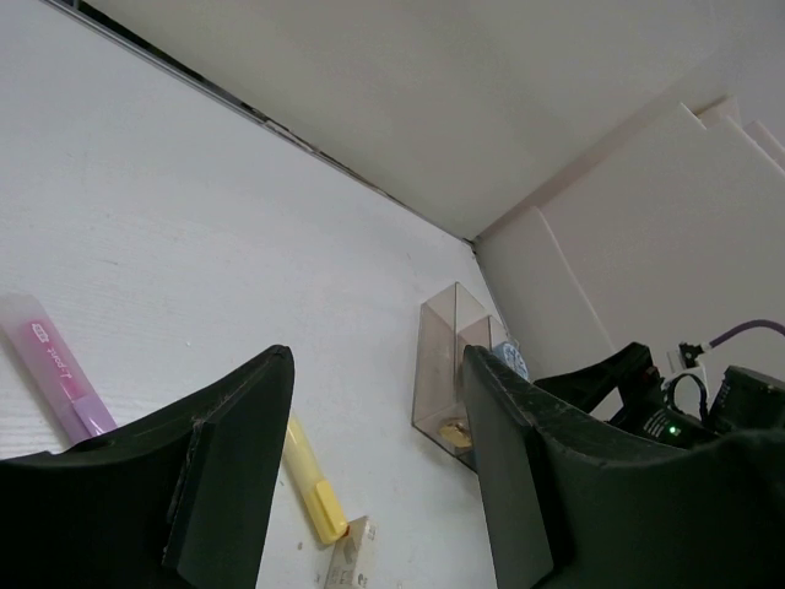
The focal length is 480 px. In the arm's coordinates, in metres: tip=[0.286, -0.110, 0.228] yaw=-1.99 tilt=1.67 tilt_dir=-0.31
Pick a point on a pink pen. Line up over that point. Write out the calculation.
Pink pen: pixel (77, 405)
Where the gripper would land: (84, 547)
Offset right in the image ≈ -0.040 m
Offset up in the image ≈ 0.063 m
Image right, in the arm's axes = (cos(yaw), sin(yaw)) = (cos(-1.99), sin(-1.99)) = (-0.407, -0.913)
Image up, in the arm's axes = (-sin(yaw), cos(yaw)) = (0.913, -0.407)
Move = offset right · image right + offset up · image up = -0.040 · (-0.407, -0.913) + 0.063 · (0.913, -0.407) = (0.074, 0.011) m
New position = tip + move = (0.286, -0.110) + (0.074, 0.011) = (0.360, -0.099) m
Length of the move = √(0.074² + 0.011²) = 0.075 m
Lined up before the move (within 0.02 m)? 0.075 ≥ 0.02, so no
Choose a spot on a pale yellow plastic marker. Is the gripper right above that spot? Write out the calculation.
Pale yellow plastic marker: pixel (323, 506)
Where the gripper would land: (84, 547)
Offset right in the image ≈ 0.145 m
Offset up in the image ≈ 0.066 m
Image right, in the arm's axes = (cos(yaw), sin(yaw)) = (cos(-1.99), sin(-1.99)) = (-0.407, -0.913)
Image up, in the arm's axes = (-sin(yaw), cos(yaw)) = (0.913, -0.407)
Move = offset right · image right + offset up · image up = 0.145 · (-0.407, -0.913) + 0.066 · (0.913, -0.407) = (0.001, -0.159) m
New position = tip + move = (0.286, -0.110) + (0.001, -0.159) = (0.287, -0.269) m
Length of the move = √(0.001² + (-0.159)²) = 0.159 m
Lined up (within 0.02 m)? 0.159 ≥ 0.02, so no
